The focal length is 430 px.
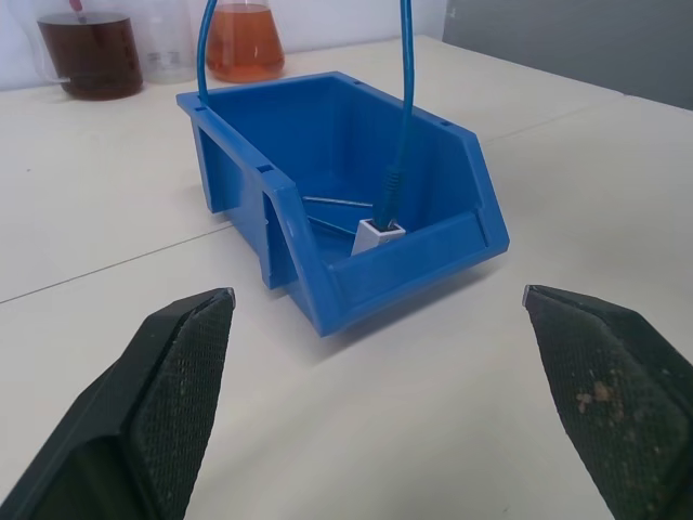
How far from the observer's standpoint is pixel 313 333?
22.0cm

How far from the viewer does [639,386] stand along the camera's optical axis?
0.064 metres

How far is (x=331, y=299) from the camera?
182mm

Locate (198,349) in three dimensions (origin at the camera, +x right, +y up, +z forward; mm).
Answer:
(-28, -17, 80)

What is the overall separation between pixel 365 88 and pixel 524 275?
16.1 centimetres

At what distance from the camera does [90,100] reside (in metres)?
0.497

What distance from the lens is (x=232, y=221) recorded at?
29.2cm

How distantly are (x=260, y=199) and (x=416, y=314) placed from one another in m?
0.102

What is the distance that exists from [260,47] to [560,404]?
0.580 m

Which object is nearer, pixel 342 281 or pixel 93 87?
pixel 342 281

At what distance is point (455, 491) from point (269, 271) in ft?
0.428

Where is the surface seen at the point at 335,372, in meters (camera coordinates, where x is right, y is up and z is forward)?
(-0.005, -0.053, 0.203)

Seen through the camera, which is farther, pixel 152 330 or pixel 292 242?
pixel 292 242

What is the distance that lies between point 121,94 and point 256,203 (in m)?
0.408

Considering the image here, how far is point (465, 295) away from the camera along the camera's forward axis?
0.241 metres

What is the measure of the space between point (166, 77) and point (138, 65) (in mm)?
37

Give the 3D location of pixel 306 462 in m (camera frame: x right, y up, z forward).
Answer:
(-0.016, -0.080, 0.168)

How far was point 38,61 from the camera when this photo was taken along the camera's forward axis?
504 mm

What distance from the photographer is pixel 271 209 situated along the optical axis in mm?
195

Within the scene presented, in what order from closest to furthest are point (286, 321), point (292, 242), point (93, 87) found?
point (292, 242) → point (286, 321) → point (93, 87)

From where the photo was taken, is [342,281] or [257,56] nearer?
[342,281]

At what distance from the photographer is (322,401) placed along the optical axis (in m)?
0.191

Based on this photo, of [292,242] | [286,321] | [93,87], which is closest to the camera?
[292,242]
